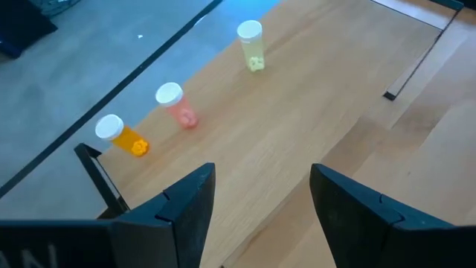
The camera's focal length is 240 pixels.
Suppose you drive the end effector forward by 8.6 cm. Would you still come up short of the orange medicine bottle at <123, 136>? Write 1 for yes and 0 for no.
=> 1
left or right for the orange medicine bottle at <123, 136>
=> left
